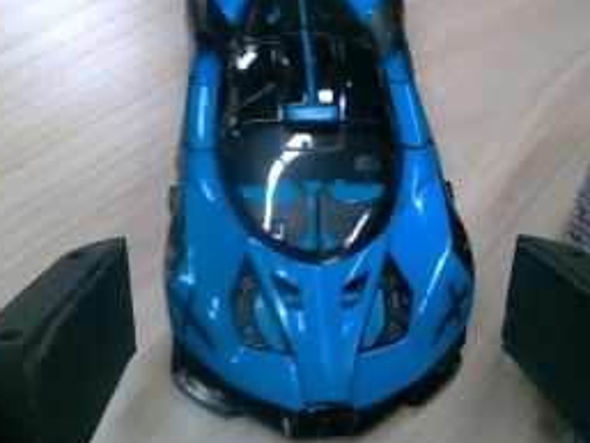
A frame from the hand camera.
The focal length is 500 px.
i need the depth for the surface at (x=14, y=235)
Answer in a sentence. Looking through the camera, the surface at (x=14, y=235) is about 5.1 inches away.
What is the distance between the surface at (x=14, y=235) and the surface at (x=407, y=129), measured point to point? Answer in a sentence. Measured in 3D, the distance from the surface at (x=14, y=235) to the surface at (x=407, y=129) is 4.2 inches.
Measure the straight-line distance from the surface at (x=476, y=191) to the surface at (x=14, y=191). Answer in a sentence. The estimated distance from the surface at (x=14, y=191) to the surface at (x=476, y=191) is 5.2 inches.
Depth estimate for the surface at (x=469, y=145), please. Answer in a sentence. The range from the camera to the surface at (x=469, y=145) is 6.2 inches.
